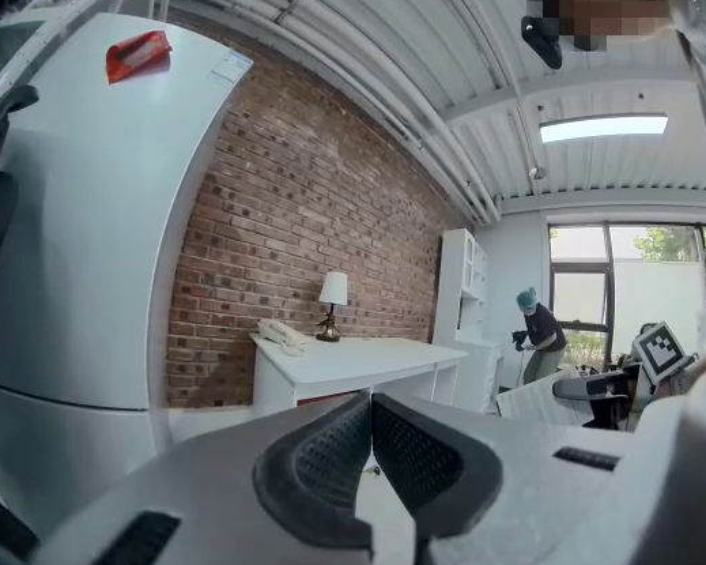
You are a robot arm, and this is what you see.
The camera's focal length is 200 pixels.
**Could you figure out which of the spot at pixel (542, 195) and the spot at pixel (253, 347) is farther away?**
The spot at pixel (542, 195)

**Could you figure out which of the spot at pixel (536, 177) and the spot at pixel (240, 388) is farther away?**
The spot at pixel (536, 177)

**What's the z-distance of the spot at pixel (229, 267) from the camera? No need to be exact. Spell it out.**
Eighty-nine centimetres

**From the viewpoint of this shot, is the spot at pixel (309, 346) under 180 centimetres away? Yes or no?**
Yes

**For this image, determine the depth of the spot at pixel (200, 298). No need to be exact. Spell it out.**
Eighty centimetres

